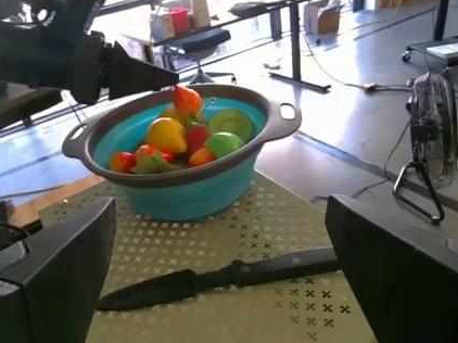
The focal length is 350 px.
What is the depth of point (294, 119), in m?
0.32
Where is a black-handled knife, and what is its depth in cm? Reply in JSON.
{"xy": [174, 287], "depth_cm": 27.6}
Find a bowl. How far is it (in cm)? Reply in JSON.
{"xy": [181, 195], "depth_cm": 30.4}
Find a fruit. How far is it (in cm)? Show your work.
Position in the image: (225, 142)
Edges: (209, 149), (236, 136)
Span in the image = sqrt((236 - 209)^2 + (149 - 136)^2) = 30 px
True span ≈ 2.9 cm
Depth = focal length * true span / span in the image = 350 * 2.9 / 30 = 33.8 cm
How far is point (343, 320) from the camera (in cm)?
23.3
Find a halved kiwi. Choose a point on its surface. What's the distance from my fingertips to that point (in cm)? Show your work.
Where the fingertips would meet: pixel (228, 207), depth ≈ 10.9 cm
Halved kiwi: pixel (229, 121), depth ≈ 38.2 cm
Ahead = object depth - fingertip depth = 38.2 - 10.9 = 27.3 cm
Right of the fingertips ≈ 2.7 cm
Down from the fingertips ≈ -4.7 cm
Total distance = sqrt(ahead^2 + right^2 + down^2) = sqrt(27.3^2 + 2.7^2 + (-4.7)^2) = 27.8 cm
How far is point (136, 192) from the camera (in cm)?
31.6
